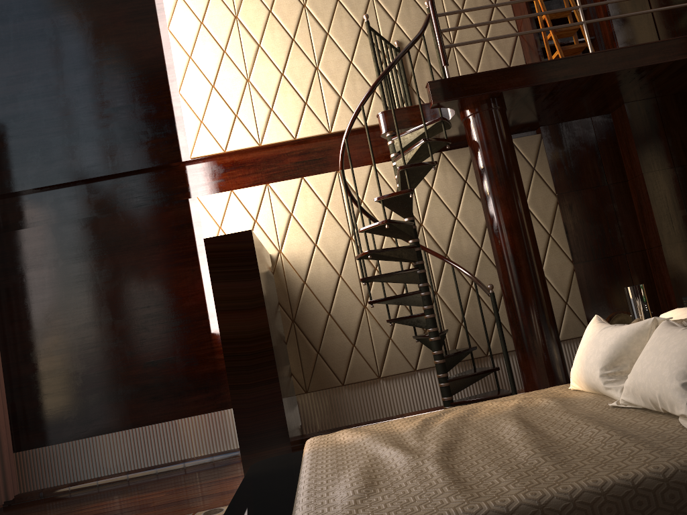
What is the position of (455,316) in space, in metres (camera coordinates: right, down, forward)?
(0.93, 0.49, 4.94)

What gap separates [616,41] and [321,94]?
2448 mm

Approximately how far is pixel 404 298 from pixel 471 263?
87 centimetres

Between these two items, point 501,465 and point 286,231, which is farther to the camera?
point 286,231

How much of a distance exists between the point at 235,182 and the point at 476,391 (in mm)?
2684

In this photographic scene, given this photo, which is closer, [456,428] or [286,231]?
[456,428]

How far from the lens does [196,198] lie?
5.01m

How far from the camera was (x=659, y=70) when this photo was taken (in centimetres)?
428

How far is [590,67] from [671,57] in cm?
58

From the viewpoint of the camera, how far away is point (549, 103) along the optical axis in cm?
455

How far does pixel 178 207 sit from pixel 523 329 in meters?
2.92

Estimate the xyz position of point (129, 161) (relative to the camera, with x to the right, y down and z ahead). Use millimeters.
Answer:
(-1808, -809, 5034)

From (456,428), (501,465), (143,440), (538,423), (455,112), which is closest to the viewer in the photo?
(501,465)

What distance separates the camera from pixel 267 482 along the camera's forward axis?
2234 millimetres

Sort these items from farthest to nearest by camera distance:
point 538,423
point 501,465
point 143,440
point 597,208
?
point 597,208 → point 143,440 → point 538,423 → point 501,465

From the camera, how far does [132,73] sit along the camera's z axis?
5128 mm

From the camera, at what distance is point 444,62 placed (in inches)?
162

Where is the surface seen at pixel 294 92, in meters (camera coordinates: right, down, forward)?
(-0.42, -1.42, 5.12)

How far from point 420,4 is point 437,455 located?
4.47 m

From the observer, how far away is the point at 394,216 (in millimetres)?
5013

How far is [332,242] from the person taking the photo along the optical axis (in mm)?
4971

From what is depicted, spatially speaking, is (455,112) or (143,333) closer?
(455,112)

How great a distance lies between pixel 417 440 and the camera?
2146mm
